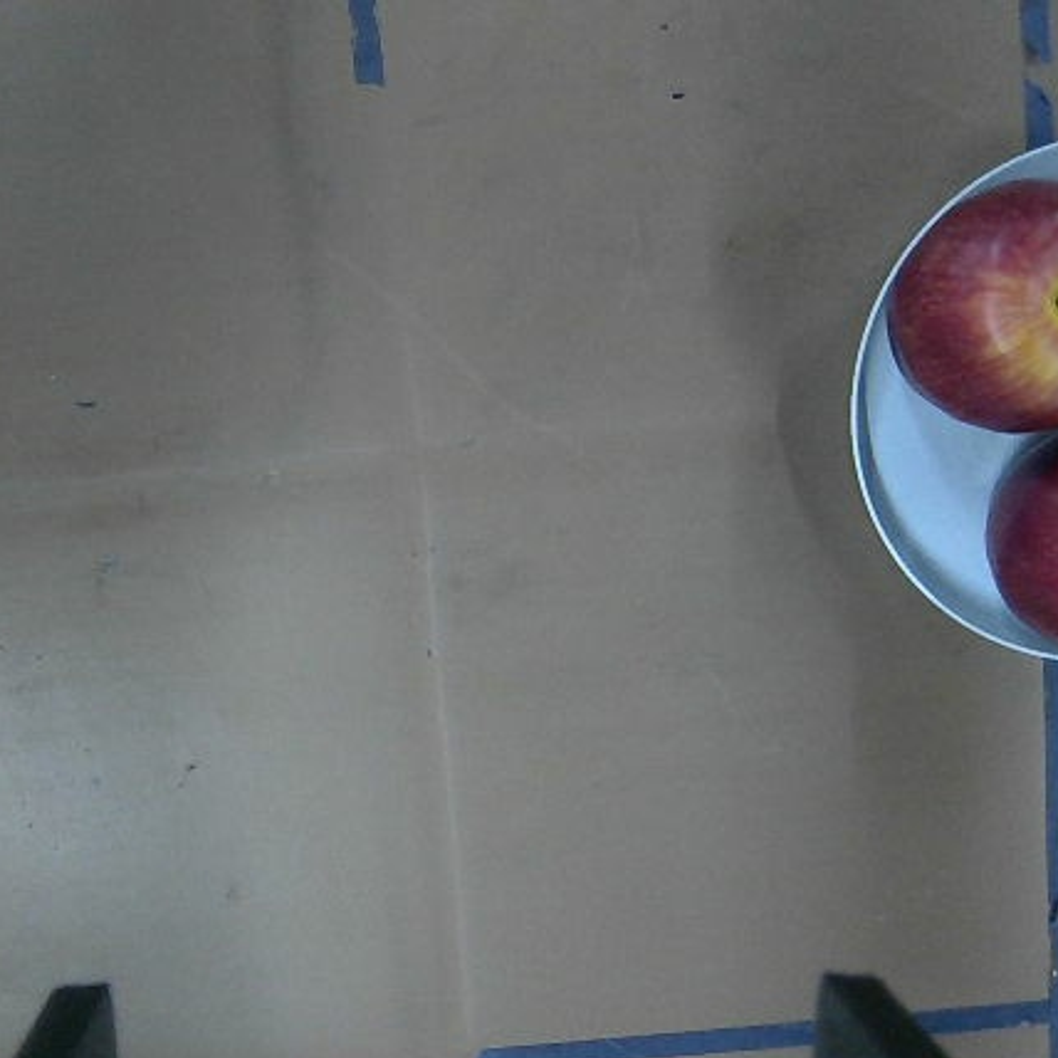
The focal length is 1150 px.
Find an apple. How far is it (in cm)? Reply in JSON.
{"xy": [1024, 302], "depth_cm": 34.3}
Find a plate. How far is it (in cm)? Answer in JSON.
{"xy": [930, 468], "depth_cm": 41.2}
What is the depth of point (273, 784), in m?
0.44
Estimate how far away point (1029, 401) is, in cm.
35.3
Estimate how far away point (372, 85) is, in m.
0.41
